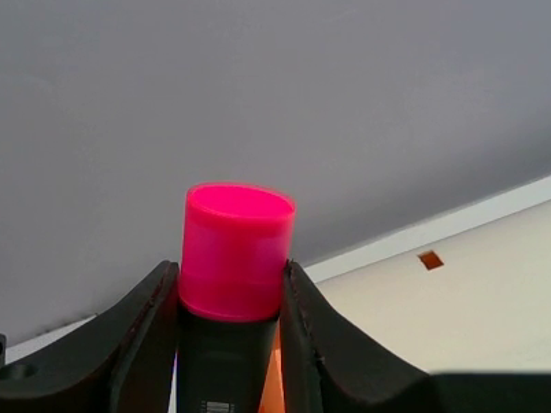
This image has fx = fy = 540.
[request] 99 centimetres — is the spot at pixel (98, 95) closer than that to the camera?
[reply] yes
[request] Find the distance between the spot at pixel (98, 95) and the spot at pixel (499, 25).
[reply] 39.7 centimetres
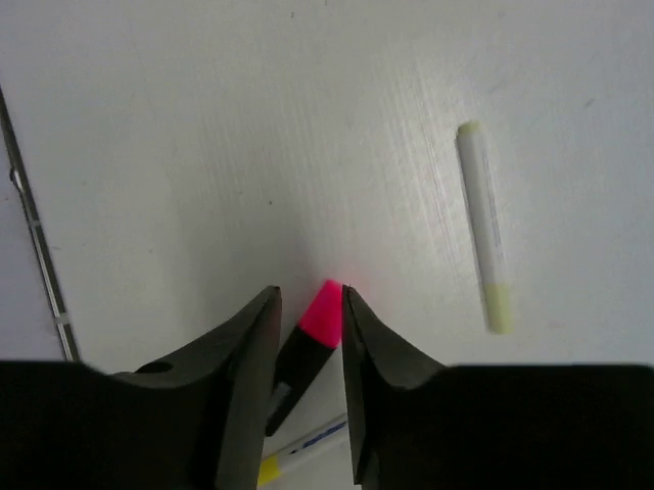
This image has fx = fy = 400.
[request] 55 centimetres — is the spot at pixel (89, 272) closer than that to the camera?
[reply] yes
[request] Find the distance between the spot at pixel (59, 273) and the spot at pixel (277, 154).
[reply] 16.4 centimetres
